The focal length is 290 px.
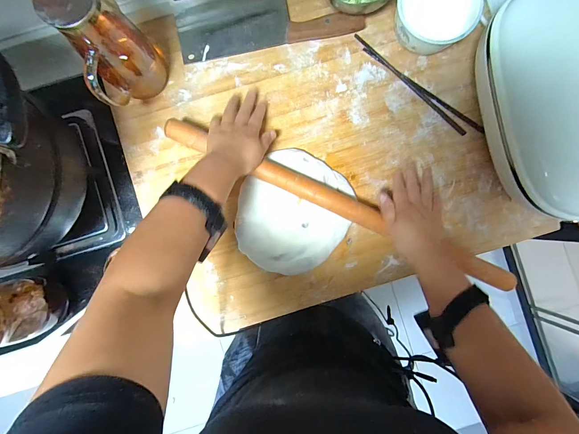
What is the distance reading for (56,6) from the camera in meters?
0.31

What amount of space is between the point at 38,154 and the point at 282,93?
0.34 meters

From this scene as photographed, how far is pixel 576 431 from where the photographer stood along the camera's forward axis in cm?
24.4

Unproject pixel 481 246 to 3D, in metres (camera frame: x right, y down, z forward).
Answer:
(0.316, 0.049, 0.471)

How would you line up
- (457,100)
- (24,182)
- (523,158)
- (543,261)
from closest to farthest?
(24,182) → (523,158) → (457,100) → (543,261)

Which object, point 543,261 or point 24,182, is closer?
point 24,182

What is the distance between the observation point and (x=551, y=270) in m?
1.28

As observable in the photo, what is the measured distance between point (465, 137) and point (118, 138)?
1.886 feet

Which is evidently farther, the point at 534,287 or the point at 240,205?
the point at 534,287

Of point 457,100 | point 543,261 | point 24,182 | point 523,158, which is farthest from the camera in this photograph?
point 543,261

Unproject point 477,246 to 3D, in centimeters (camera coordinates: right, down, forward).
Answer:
(30.9, 4.9, 47.0)

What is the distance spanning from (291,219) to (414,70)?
1.058ft

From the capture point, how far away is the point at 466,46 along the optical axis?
18.43 inches

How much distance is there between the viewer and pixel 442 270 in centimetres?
37.1

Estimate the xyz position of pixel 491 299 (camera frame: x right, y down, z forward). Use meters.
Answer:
(0.929, 0.381, 1.311)

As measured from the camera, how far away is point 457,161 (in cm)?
47.2

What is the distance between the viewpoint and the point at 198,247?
1.032 ft

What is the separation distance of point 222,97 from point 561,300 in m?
1.68

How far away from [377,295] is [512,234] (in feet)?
1.60

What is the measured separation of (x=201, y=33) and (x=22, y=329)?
514mm

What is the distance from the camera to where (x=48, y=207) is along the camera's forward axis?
1.153 feet

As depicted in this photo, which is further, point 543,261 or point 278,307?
point 543,261

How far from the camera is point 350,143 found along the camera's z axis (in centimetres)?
47.7
